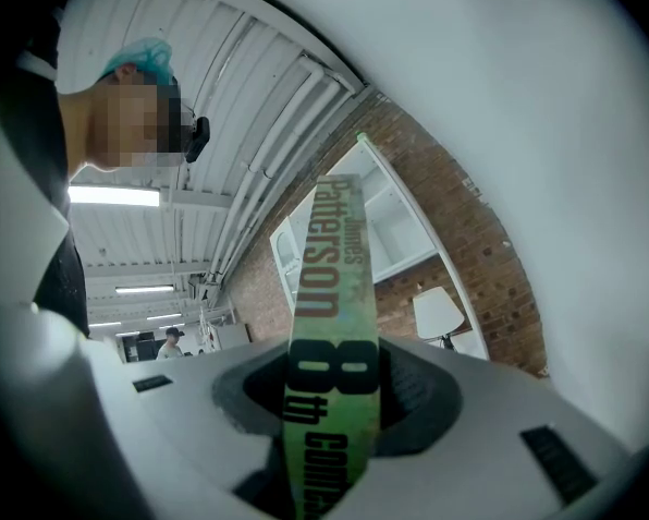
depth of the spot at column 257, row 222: 6.7 ft
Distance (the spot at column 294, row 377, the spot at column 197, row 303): 16.7 ft
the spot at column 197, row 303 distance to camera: 12.3 ft
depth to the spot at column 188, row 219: 6.3 ft
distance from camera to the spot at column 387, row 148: 3.0 ft
